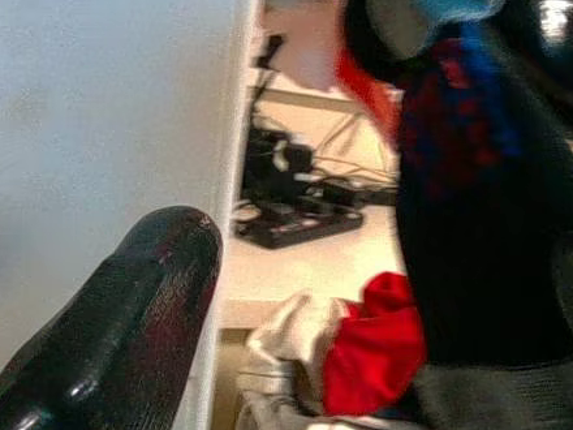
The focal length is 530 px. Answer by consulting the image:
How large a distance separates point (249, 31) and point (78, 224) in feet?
0.417

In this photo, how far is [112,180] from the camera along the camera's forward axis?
10.54 inches

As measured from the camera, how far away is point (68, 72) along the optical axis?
9.72 inches

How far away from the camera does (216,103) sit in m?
0.270

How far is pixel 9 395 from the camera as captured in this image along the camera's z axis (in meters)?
0.060

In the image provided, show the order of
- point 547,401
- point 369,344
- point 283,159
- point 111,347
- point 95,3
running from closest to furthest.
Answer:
point 111,347
point 547,401
point 95,3
point 369,344
point 283,159

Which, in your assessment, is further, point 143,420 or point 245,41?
point 245,41

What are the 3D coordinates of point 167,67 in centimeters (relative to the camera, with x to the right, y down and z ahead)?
(-5.7, -7.1, 25.8)

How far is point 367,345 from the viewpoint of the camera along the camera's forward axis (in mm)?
372

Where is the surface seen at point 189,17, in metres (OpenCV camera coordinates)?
(-0.046, -0.094, 0.254)

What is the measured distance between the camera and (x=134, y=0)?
245 millimetres

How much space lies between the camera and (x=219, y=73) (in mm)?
266

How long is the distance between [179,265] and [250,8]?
0.695 ft

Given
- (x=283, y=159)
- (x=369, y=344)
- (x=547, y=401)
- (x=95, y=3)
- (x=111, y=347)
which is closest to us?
(x=111, y=347)

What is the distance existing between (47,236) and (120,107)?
0.072 meters

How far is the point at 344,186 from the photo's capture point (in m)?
0.868

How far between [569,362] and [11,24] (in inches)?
9.65

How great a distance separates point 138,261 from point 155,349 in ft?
0.042

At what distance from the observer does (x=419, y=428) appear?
344 millimetres

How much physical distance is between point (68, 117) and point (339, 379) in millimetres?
232

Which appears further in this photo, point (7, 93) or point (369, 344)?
point (369, 344)

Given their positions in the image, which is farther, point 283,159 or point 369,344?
point 283,159

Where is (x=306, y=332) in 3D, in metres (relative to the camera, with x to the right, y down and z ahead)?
(0.016, 0.087, 0.396)
